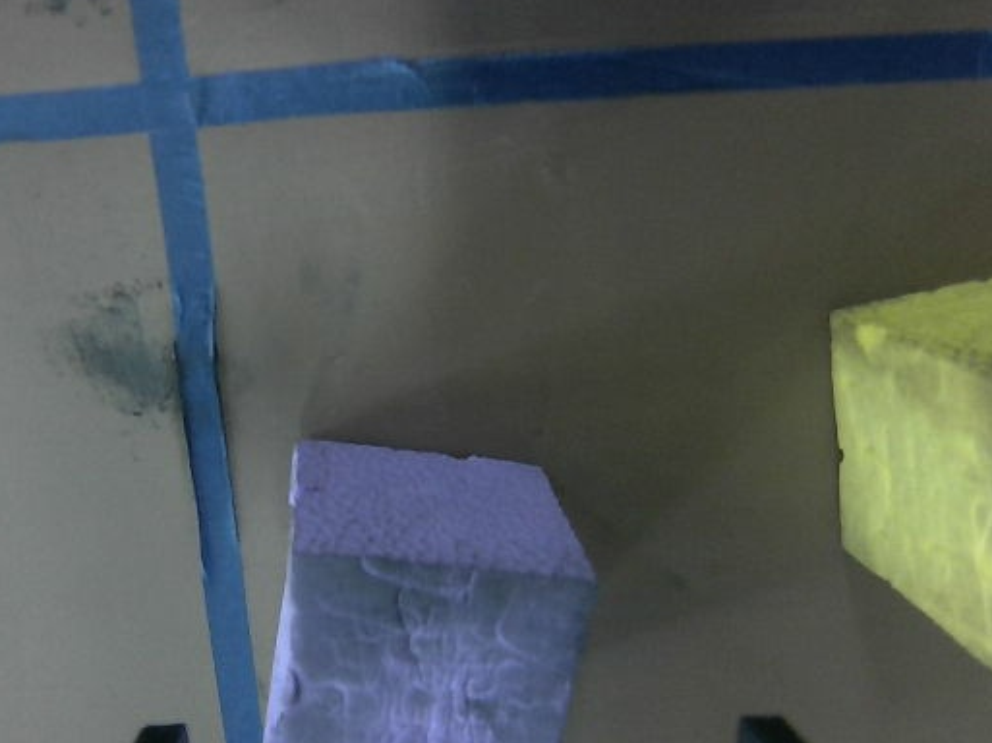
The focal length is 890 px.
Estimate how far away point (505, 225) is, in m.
0.199
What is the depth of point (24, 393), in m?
0.208
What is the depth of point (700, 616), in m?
0.231
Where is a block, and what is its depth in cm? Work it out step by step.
Position in the image: (439, 596)
Edge pixels: (280, 636), (574, 669)
Apparent span = sqrt((574 - 280)^2 + (669 - 636)^2) = 296 px
Actual span: about 5.5 cm
Distance = focal length * actual span / apparent span = 890 * 5.5 / 296 = 16.5 cm
